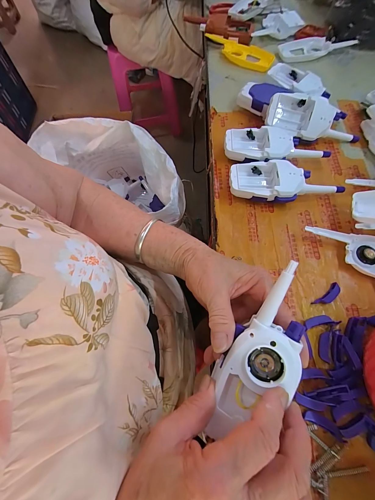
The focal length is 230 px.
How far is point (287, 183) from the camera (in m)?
0.331
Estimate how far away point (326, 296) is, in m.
0.284
